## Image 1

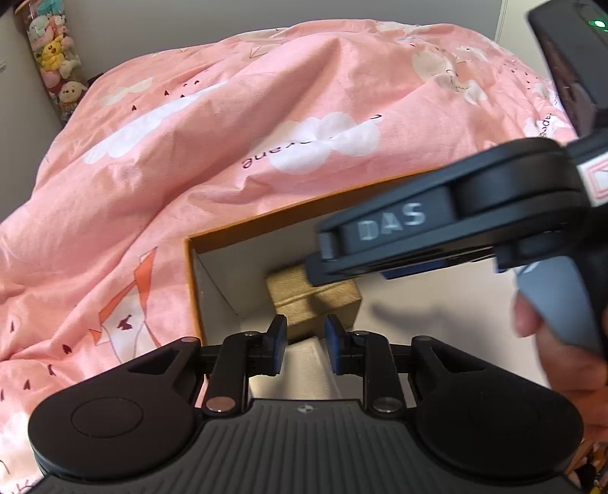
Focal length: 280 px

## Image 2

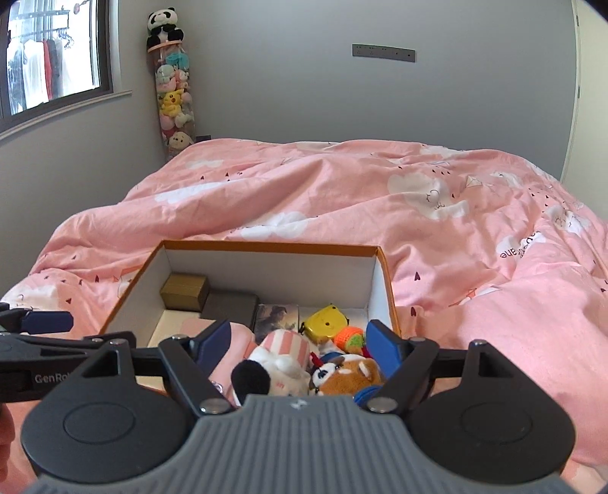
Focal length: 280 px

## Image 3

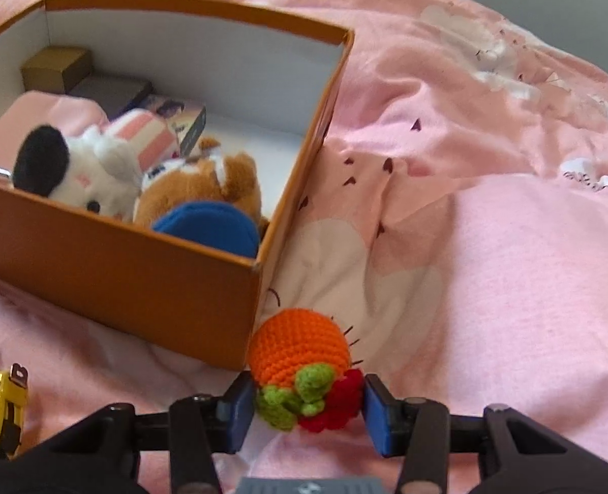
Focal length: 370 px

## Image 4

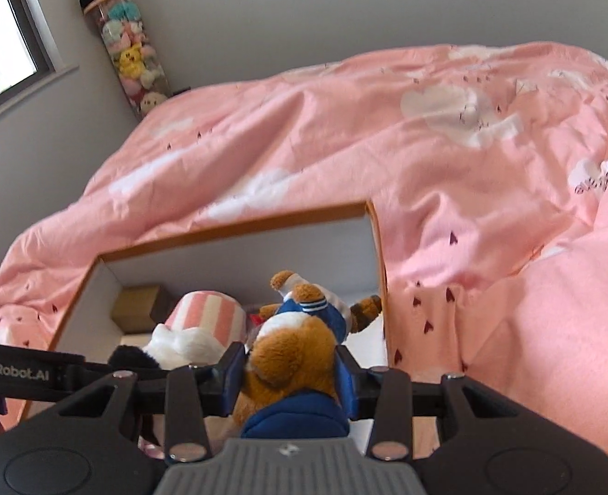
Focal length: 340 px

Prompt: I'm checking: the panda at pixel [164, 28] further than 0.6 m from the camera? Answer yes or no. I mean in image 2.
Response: yes

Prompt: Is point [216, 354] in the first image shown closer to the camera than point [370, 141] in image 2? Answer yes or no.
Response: yes

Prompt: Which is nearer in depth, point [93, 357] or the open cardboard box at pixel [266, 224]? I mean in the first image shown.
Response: open cardboard box at pixel [266, 224]

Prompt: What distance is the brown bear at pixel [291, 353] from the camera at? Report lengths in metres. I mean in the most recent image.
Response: 0.126

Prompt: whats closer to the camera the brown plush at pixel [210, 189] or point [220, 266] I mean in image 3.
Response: point [220, 266]

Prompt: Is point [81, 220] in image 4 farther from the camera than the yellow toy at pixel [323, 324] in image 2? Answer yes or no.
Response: yes

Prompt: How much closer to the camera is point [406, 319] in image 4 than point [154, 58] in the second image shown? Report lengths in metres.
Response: 1.192

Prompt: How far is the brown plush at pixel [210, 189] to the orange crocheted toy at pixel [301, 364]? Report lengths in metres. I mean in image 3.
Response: 0.085

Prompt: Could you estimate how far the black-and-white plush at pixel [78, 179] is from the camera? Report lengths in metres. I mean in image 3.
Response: 0.170

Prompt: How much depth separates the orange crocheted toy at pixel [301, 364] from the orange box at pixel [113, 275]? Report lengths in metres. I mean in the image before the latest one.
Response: 0.022

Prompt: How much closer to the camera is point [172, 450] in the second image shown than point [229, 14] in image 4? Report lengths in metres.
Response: 1.551

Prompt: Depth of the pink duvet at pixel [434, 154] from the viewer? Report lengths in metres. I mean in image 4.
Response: 0.400

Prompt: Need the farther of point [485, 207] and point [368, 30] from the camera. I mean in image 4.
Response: point [368, 30]

